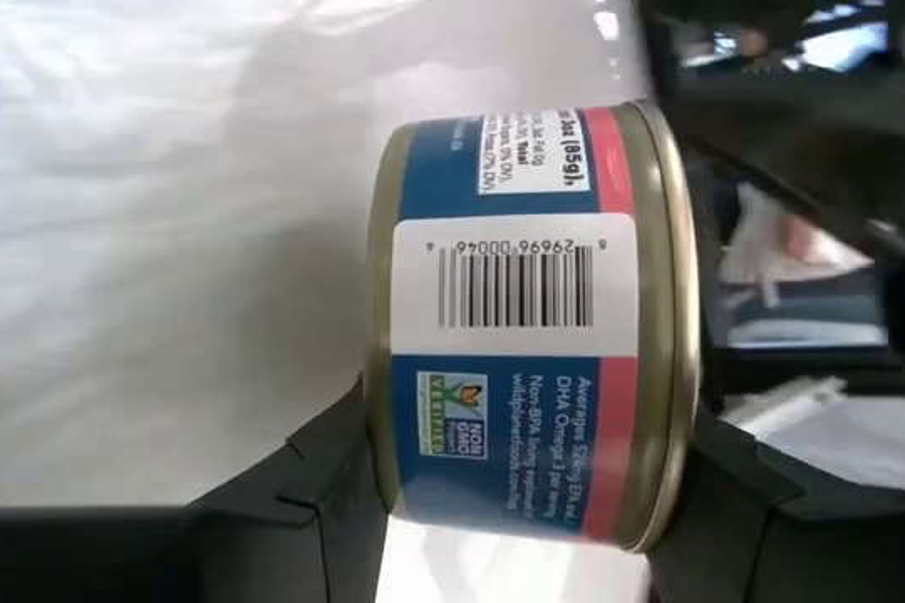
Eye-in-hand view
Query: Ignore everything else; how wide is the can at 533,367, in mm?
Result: 44mm
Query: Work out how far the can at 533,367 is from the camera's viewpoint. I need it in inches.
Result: 2.9in
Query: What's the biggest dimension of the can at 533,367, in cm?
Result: 6.8cm
